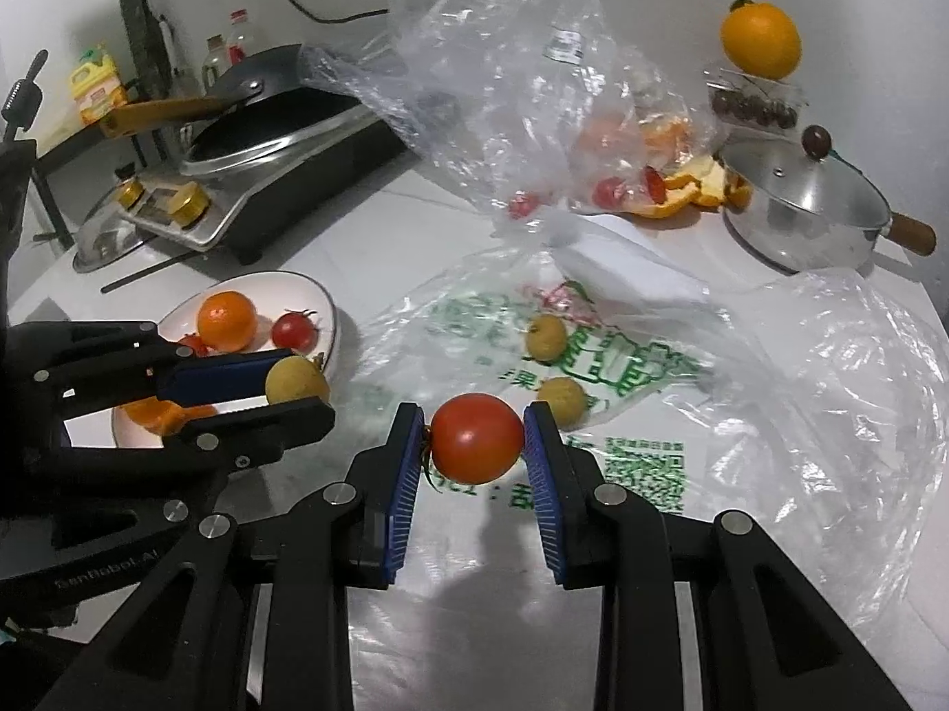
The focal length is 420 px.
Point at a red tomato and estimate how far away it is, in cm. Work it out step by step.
Position in the image: (477, 438)
Opposite edges: (477, 392), (477, 485)
Size in the image = 485 - 392 = 93 px
True size ≈ 2.7 cm
Depth = focal length · true size / size in the image = 420 · 2.7 / 93 = 12.2 cm
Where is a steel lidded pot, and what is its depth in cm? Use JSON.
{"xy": [802, 211], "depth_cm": 23.4}
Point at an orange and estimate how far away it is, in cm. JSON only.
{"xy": [761, 40], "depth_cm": 29.8}
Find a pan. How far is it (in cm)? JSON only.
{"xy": [272, 112], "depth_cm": 42.5}
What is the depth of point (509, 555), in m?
0.160
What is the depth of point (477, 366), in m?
0.245
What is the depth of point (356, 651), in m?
0.128
